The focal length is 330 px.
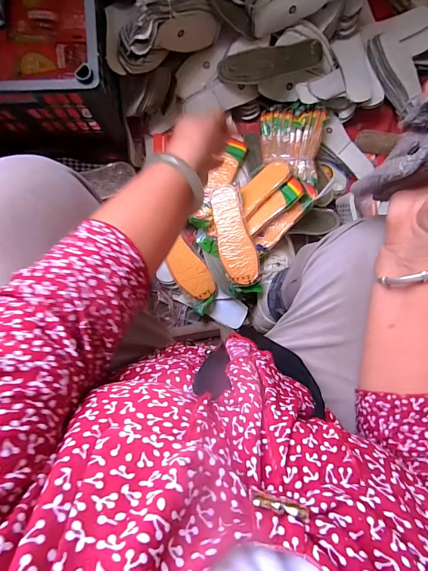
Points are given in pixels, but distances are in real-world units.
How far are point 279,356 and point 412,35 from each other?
0.845 metres

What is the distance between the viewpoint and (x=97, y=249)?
10.51 inches

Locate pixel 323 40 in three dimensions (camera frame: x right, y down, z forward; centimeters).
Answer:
(24.5, -54.7, 73.7)

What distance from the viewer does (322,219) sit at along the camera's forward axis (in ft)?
2.644

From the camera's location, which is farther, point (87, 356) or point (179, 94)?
point (179, 94)

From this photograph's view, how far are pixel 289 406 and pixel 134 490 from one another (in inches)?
4.94

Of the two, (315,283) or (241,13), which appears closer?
(315,283)

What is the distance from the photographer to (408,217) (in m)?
0.284

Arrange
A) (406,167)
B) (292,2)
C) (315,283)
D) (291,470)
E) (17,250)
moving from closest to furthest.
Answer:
1. (291,470)
2. (406,167)
3. (17,250)
4. (315,283)
5. (292,2)

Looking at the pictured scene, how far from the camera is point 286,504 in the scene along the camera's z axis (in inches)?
6.50

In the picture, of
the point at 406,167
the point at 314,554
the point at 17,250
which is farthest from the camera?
the point at 17,250

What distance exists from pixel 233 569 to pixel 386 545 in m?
0.076

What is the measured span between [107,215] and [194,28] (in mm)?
588

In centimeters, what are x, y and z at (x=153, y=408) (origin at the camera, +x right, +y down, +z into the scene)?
(-3.9, 7.9, 21.1)

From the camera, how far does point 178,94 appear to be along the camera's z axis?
712 mm

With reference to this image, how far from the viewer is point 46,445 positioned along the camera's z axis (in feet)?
0.594

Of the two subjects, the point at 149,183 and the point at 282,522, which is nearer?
the point at 282,522

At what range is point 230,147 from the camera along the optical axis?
736mm

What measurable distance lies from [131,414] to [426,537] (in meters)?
0.175

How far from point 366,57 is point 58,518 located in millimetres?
984

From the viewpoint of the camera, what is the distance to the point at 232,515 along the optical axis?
0.558 feet

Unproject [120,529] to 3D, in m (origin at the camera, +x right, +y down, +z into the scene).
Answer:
(-0.040, 0.106, 0.143)

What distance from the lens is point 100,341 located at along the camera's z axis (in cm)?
26.0
